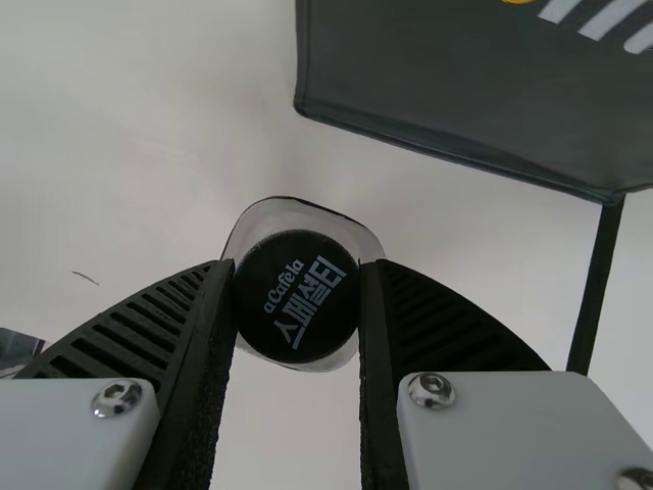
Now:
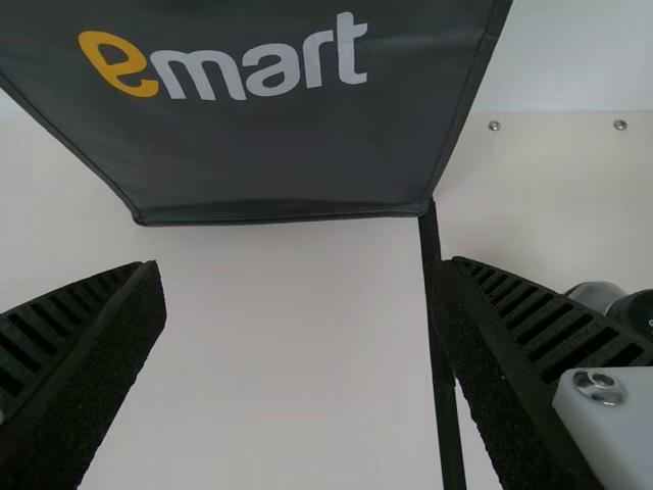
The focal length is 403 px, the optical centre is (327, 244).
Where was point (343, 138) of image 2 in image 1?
[650, 120]
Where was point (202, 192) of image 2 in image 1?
[406, 108]
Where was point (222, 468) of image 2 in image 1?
[340, 401]
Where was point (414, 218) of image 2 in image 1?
[598, 206]
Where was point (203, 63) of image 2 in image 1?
out of view
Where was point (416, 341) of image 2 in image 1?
[557, 336]
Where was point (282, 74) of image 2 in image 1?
out of view
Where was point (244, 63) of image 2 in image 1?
out of view
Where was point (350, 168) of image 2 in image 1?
[602, 146]
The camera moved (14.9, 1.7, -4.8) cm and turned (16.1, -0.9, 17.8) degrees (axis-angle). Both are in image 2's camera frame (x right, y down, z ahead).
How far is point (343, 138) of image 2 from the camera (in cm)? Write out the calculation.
In image 1: (650, 120)
Lens distortion: small
Without the rotation = (650, 120) rotated by (-16.1, 0.9, -17.8) degrees = (602, 148)
Parallax in x = 602 − 343 = 259 px
Pixels from centre = 602 − 327 = 275 px
Depth = (focal length × move right − pixels from centre × move ahead) ÷ parallax = (403 × 14.9 − 275 × (-4.8)) ÷ 259 = (6004.7 − (-1320)) ÷ 259 = 7324.7 ÷ 259 = 28.3 cm
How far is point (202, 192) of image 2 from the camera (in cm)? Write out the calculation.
In image 1: (406, 108)
Lens distortion: small
Without the rotation = (406, 108) rotated by (-16.1, 0.9, -17.8) degrees = (382, 207)
Parallax in x = 382 − 202 = 180 px
Pixels from centre = 382 − 327 = 55 px
Depth = (focal length × move right − pixels from centre × move ahead) ÷ parallax = (403 × 14.9 − 55 × (-4.8)) ÷ 180 = (6004.7 − (-264)) ÷ 180 = 6268.7 ÷ 180 = 34.8 cm
